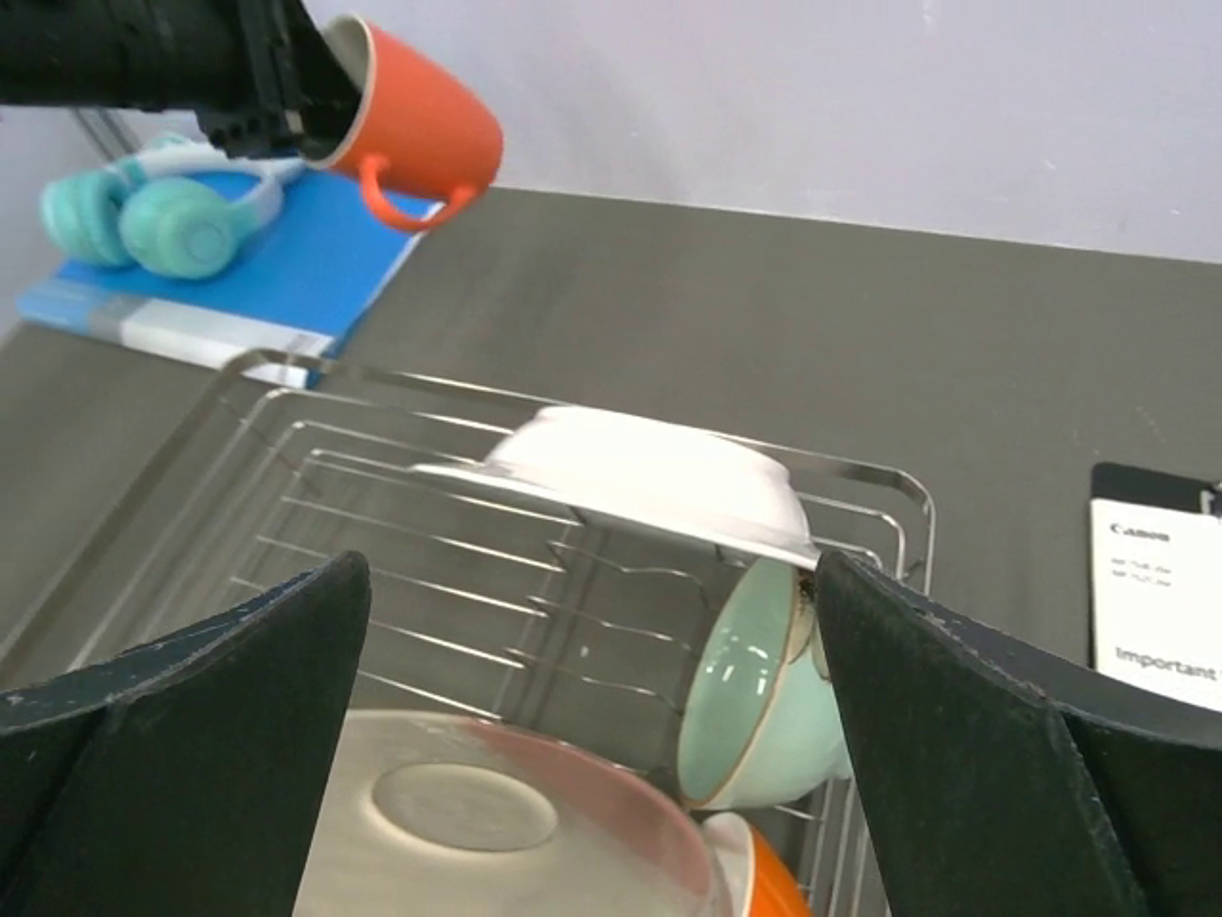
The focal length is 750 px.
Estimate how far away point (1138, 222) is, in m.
0.54
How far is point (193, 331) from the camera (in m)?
0.61
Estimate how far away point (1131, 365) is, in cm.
50.3
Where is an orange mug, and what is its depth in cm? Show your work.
Pixel: (422, 138)
Endpoints: (352, 176), (437, 68)
Size in pixels = √((437 − 352)² + (176 − 68)²) = 137 px
Actual size ≈ 7.6 cm
Depth = focal length × actual size ÷ size in pixels = 750 × 7.6 ÷ 137 = 41.6 cm
